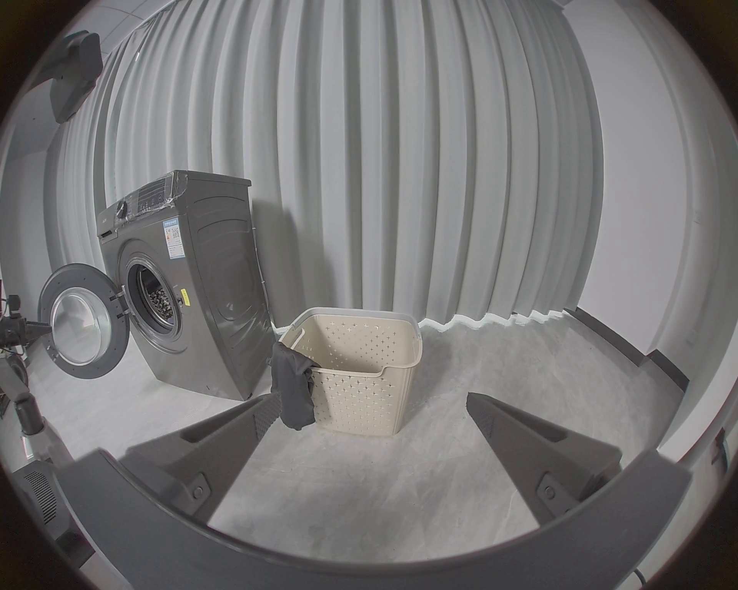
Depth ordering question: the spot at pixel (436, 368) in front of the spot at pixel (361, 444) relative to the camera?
no
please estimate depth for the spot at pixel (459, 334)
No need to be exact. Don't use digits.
one hundred fifteen centimetres
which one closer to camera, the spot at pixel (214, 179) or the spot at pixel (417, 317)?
the spot at pixel (214, 179)
